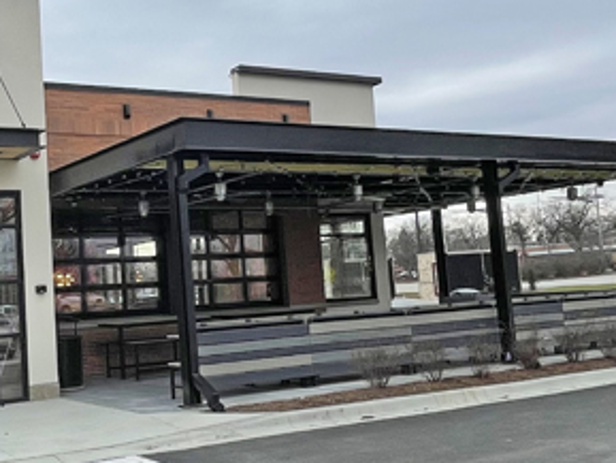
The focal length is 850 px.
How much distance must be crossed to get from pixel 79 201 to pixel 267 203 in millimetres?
4088

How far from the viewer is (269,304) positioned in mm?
19362

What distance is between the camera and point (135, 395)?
1304 centimetres

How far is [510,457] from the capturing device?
342 inches

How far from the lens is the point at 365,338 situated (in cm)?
1386

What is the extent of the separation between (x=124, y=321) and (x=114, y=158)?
4.89 metres

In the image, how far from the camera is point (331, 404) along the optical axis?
37.9ft

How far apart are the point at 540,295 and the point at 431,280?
37.3 metres

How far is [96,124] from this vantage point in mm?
16129

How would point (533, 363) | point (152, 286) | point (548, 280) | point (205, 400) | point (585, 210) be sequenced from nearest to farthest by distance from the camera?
1. point (205, 400)
2. point (533, 363)
3. point (152, 286)
4. point (548, 280)
5. point (585, 210)

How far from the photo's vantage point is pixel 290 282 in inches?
769

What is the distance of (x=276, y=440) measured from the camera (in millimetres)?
9913

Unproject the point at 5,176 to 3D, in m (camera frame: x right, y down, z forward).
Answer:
(-4.67, -0.85, 12.65)

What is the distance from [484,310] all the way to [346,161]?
384cm

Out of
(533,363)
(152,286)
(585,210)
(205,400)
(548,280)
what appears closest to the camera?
(205,400)

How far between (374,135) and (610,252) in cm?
6295

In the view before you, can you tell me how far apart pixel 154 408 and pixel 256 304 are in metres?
7.56

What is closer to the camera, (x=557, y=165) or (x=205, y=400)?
(x=205, y=400)

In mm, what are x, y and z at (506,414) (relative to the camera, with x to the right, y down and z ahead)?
(2409, 2274, 11298)

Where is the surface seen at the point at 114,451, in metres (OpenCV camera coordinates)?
(-2.13, 2.41, 9.24)

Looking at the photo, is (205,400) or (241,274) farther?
(241,274)

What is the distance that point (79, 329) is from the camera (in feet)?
51.3

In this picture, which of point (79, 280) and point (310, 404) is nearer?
point (310, 404)
